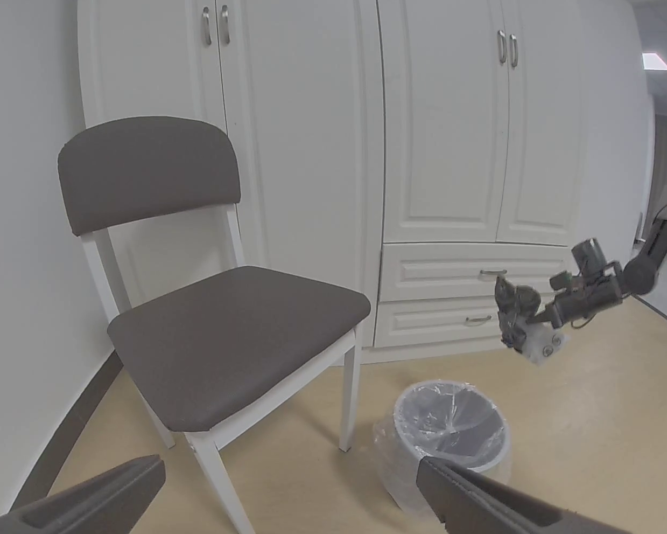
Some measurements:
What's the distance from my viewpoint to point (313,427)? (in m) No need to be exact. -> Approximately 0.70 m
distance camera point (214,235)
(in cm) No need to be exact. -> Approximately 73 cm
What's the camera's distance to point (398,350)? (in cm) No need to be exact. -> Approximately 99 cm
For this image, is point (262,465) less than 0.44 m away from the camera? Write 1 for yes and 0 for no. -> 0
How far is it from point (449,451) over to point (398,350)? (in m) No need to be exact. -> Approximately 0.51 m
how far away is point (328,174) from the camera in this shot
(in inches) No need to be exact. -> Approximately 29 in
